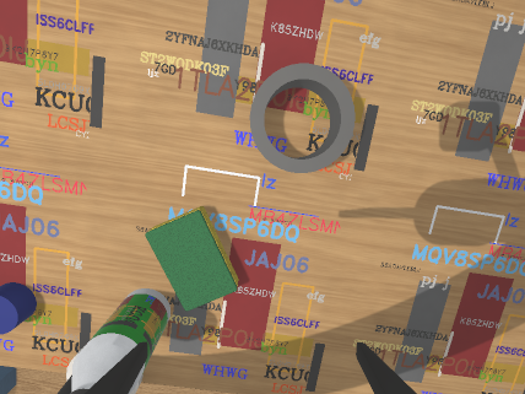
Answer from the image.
finger-to-cylinder located at column 4, row 308 gap: 0.384 m.
closer to TCP (the bottle located at column 119, row 339/the roll of tape located at column 330, row 98): The bottle.
end effector lateral offset to the spot at pixel column 281, row 197: 0.032 m right.
required lateral move for the sponge located at column 193, row 258: Left.
the spot at pixel column 428, row 388 side relative to gripper (left/right): Right.
